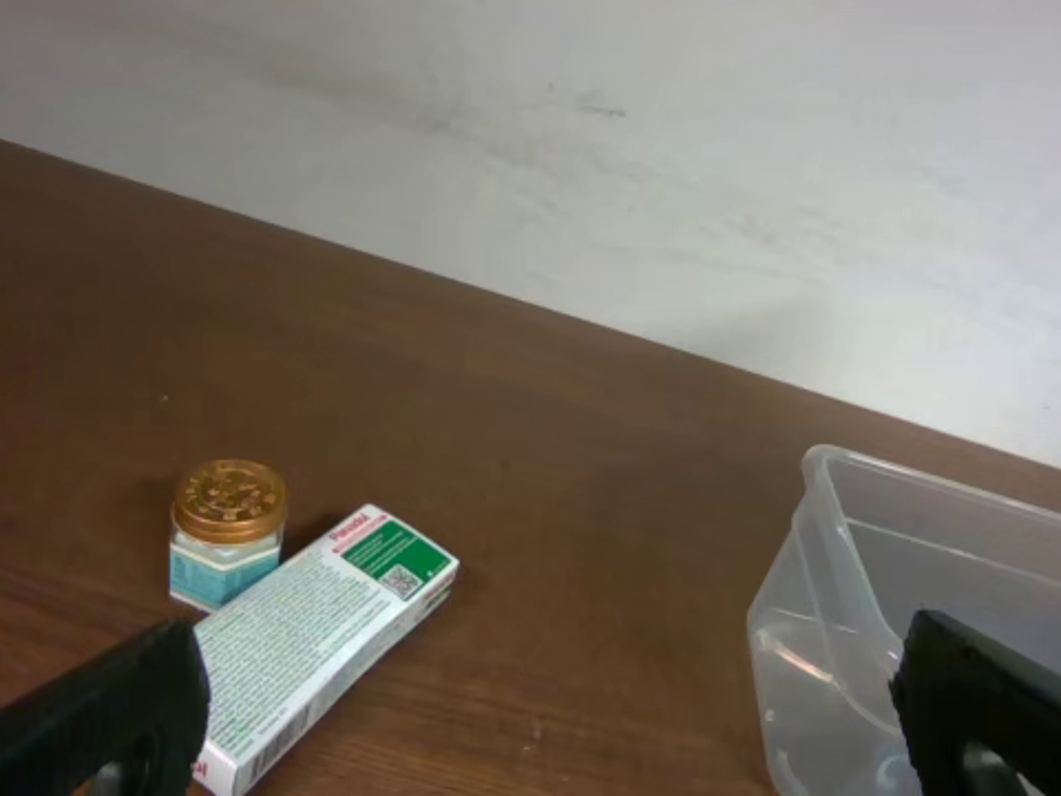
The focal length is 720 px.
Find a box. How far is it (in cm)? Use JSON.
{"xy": [295, 640], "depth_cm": 24.8}
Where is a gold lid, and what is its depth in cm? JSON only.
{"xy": [230, 498], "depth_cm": 26.6}
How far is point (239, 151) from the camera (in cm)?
60.7
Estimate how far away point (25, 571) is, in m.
0.27
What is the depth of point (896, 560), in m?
0.35
